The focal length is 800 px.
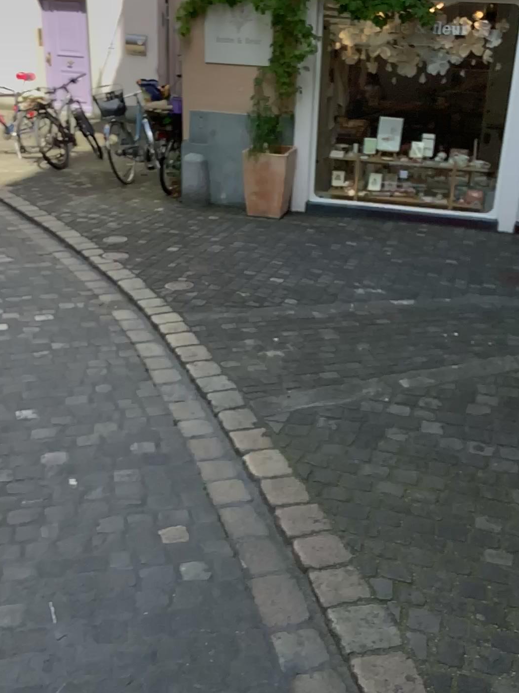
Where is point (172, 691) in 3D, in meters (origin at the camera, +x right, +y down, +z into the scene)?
(-0.21, 0.81, 1.94)

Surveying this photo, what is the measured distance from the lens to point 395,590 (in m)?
2.26

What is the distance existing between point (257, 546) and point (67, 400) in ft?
4.54

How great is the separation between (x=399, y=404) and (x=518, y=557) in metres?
1.12

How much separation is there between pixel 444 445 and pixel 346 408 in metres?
0.48

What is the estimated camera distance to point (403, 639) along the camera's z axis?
2.07m

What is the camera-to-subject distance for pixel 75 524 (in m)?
2.61

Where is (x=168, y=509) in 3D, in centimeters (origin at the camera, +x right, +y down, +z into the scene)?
(-31, 54, 272)

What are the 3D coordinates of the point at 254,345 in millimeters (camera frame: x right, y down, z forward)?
(-29, -8, 4241)

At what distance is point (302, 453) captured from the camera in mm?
3065

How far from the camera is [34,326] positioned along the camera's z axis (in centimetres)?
453

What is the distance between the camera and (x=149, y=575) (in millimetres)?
2364

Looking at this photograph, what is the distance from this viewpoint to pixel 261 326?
4.54 m

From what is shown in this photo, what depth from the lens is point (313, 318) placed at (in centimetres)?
469

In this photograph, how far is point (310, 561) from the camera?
239cm
